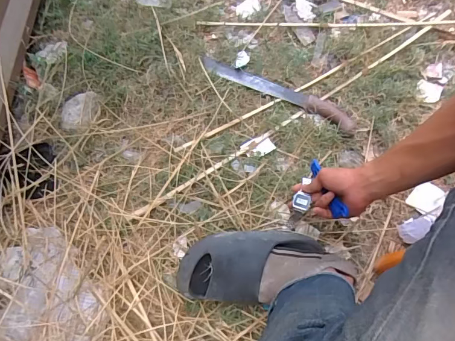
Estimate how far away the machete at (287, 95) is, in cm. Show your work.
Endpoints: (202, 57), (355, 124)
Physical size ≈ 39.3 cm
Size in the image = √((355 - 202)² + (124 - 57)²) = 167 px
Focal length ≈ 370 px
Distance = focal length · physical size / size in the image = 370 · 39.3 / 167 = 87.1 cm
